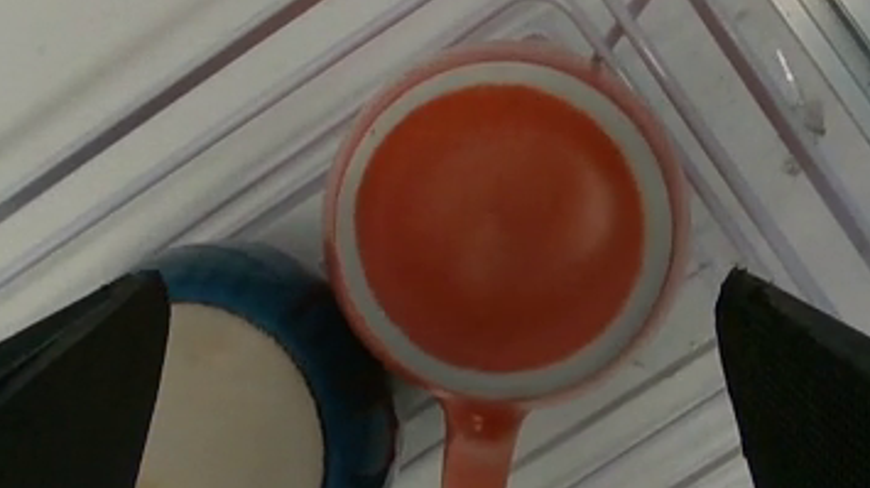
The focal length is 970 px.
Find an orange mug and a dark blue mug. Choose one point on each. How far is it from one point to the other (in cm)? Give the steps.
Orange mug: pixel (508, 209), depth ≈ 16.5 cm
Dark blue mug: pixel (268, 459), depth ≈ 20.7 cm
Difference in the image plane ≈ 7.5 cm
Depth difference = 20.7 − 16.5 = 4.2 cm
Total distance = √(difference in the image plane² + depth difference²) = √(7.5² + 4.2²) = 8.6 cm
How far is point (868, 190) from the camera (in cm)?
27.8
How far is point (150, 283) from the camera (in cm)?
14.0
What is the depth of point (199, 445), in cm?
20.9
